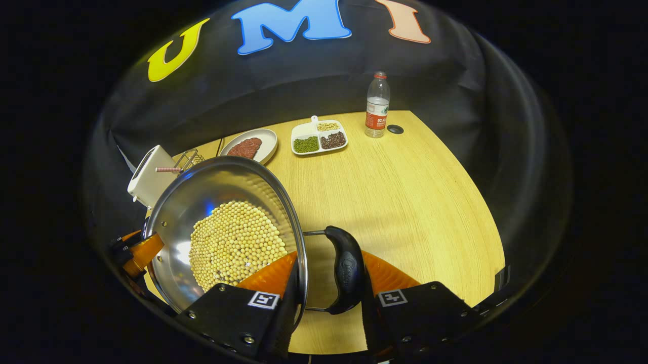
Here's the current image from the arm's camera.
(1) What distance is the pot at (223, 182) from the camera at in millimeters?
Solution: 188 mm.
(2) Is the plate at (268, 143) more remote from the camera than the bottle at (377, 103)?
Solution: Yes.
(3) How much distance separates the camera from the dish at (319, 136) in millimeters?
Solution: 447 mm.
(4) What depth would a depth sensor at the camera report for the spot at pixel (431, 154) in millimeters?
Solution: 378 mm.
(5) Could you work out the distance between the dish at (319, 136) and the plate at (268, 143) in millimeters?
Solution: 163 mm.
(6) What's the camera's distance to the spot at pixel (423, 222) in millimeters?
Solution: 271 mm.
